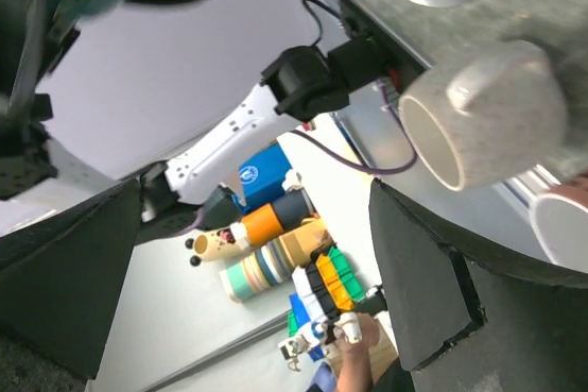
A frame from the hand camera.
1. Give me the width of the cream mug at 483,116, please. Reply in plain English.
I'd put it at 104 millimetres.
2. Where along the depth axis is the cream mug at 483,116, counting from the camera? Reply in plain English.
252 millimetres.
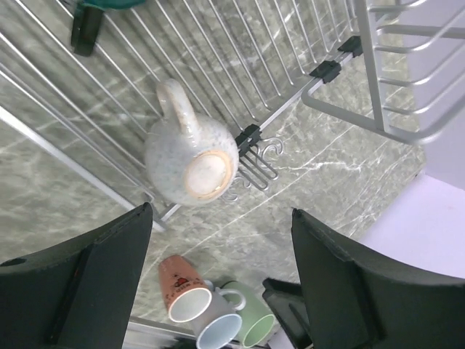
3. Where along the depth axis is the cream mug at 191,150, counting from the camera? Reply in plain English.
259 millimetres.
